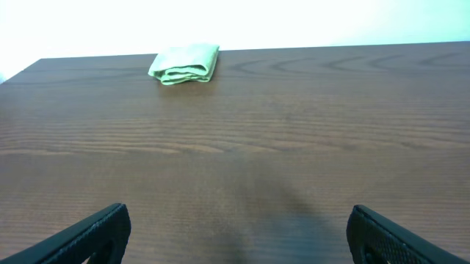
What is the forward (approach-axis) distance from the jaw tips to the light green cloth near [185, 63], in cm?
39.7
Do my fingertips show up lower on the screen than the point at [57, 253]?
no
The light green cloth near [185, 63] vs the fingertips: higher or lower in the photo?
higher
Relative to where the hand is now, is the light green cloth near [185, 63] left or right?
left
